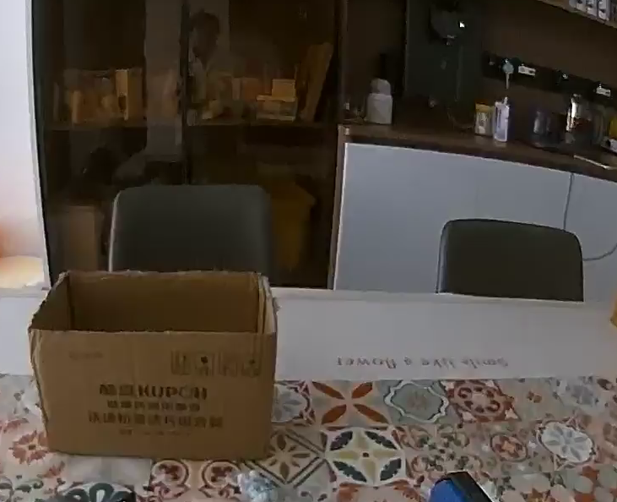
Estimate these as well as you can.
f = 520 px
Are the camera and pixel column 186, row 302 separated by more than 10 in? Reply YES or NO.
YES
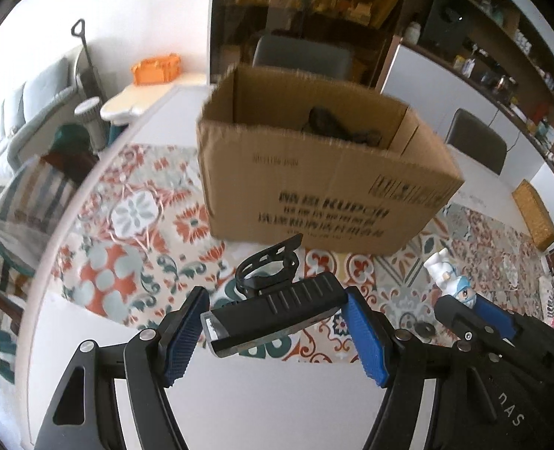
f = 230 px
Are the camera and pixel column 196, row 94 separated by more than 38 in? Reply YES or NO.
NO
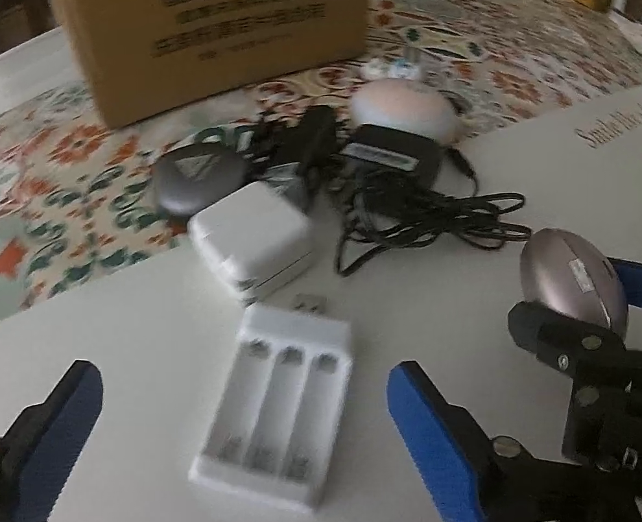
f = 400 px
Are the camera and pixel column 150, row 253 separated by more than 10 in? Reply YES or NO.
NO
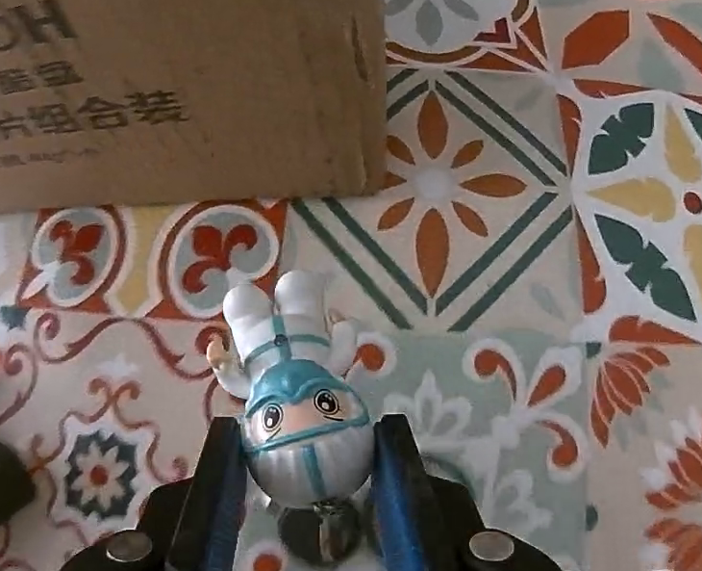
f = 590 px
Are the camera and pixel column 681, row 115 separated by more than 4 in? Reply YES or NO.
YES
